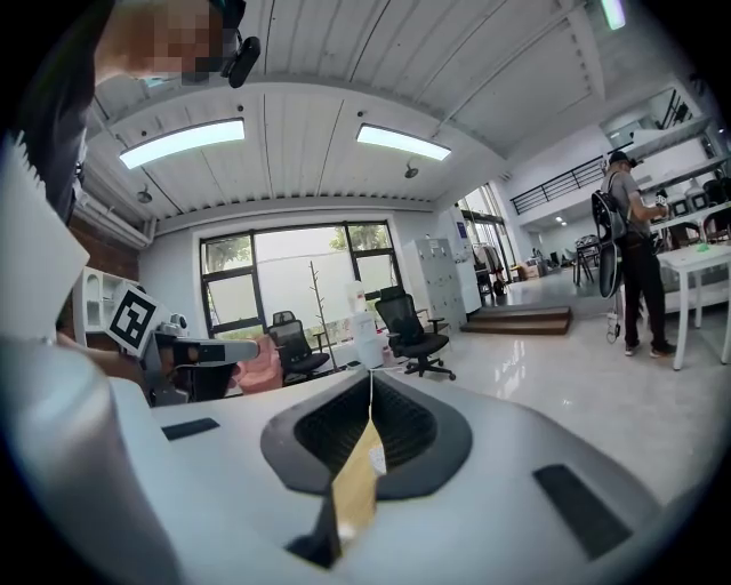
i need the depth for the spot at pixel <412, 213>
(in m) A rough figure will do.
3.60 m
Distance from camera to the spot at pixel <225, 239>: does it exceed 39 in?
yes
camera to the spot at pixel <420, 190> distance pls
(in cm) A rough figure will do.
315 cm
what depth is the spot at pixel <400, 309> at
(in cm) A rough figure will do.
210 cm
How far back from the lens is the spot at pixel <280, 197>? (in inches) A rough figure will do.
96 in
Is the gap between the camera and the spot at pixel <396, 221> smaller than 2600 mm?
no
